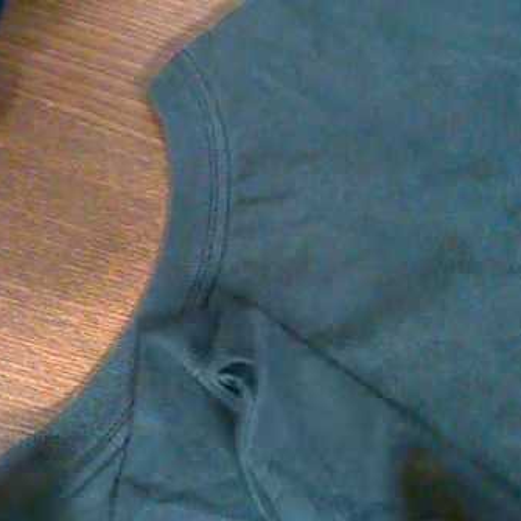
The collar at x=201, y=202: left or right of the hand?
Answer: left
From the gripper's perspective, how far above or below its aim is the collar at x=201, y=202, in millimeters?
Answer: 9 up
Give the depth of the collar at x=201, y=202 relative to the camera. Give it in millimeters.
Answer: 210
